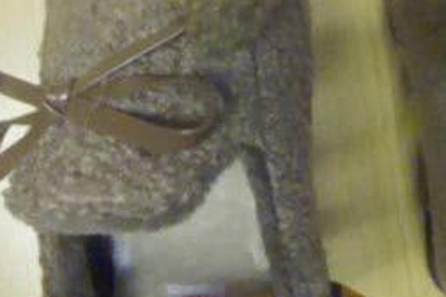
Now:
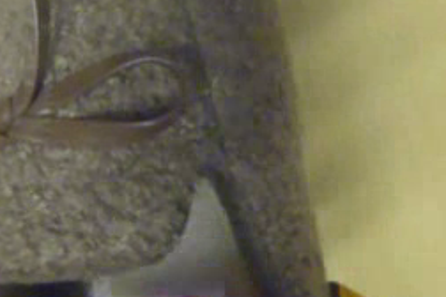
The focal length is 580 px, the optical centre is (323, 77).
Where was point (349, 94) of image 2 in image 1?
out of view
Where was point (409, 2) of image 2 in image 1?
out of view
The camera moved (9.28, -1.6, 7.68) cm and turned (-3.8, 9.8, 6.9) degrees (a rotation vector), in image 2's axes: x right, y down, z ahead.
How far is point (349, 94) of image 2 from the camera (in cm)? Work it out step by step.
Same point in image 1: out of view, so can't triangulate
Estimated depth: about 24.6 cm
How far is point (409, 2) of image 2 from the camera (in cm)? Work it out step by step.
Same point in image 1: out of view, so can't triangulate
Estimated depth: about 26.0 cm
